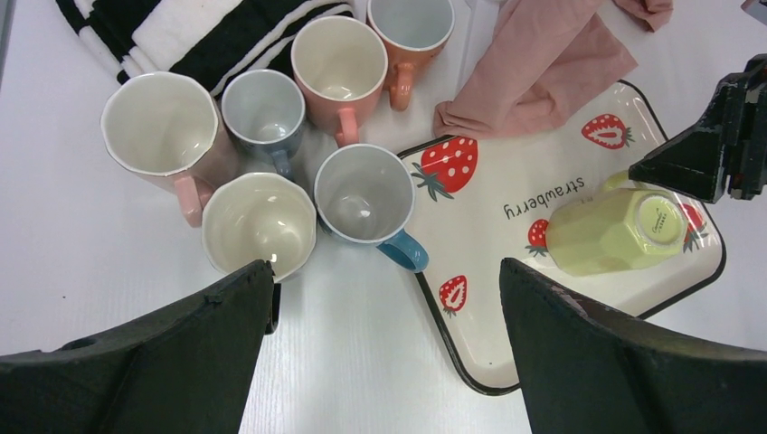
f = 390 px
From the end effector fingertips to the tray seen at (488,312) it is 28.9 cm.
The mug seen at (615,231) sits 27.1 cm from the gripper's fingertips.
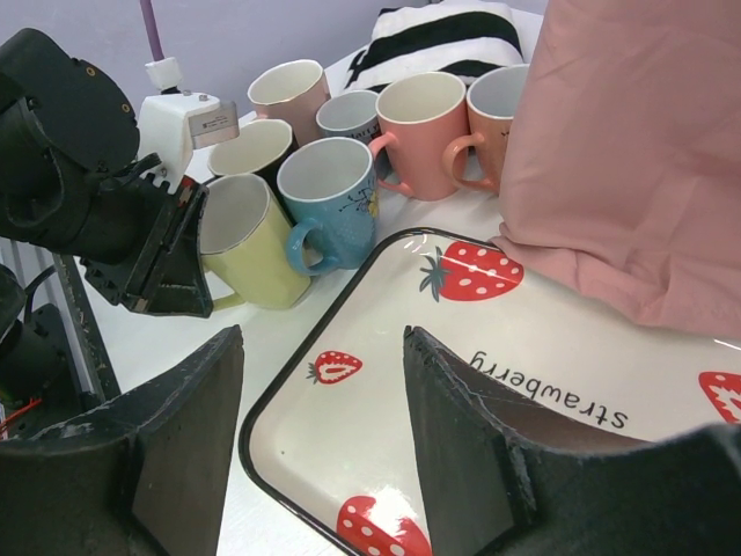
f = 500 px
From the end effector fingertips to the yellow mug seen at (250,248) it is 24.8 cm.
